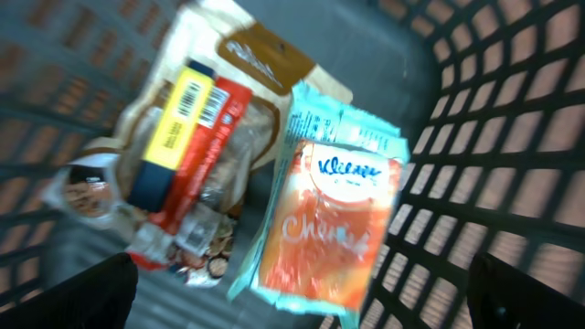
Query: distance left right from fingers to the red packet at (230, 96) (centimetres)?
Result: 4.8 centimeters left
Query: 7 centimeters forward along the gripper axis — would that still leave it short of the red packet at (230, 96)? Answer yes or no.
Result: yes
